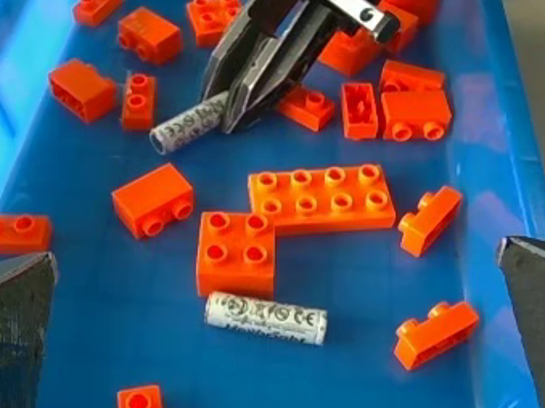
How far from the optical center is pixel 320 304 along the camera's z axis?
24.7cm

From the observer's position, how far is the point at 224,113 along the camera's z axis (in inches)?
11.58

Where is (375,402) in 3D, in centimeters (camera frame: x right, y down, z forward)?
(3.6, 7.1, 22.3)

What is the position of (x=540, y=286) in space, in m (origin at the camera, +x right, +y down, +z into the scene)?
(0.038, 0.012, 0.092)

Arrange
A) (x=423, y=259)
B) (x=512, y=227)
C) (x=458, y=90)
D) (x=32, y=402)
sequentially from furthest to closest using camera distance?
(x=458, y=90) > (x=423, y=259) > (x=512, y=227) > (x=32, y=402)

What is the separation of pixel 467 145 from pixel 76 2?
22.2 centimetres

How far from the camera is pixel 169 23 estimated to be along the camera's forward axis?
32.6 centimetres

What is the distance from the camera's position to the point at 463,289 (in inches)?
9.87

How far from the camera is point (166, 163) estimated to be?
28.8 cm

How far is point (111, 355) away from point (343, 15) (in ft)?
0.540

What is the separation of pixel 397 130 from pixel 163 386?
15.2 cm

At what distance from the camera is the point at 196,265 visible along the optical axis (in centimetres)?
23.7

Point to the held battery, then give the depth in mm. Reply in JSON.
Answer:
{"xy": [187, 130], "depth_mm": 286}

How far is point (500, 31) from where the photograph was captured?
270 mm

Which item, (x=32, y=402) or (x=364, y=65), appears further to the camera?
(x=364, y=65)

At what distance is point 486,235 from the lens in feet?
0.787

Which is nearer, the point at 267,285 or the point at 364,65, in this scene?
the point at 267,285

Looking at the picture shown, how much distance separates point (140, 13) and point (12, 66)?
0.079 m
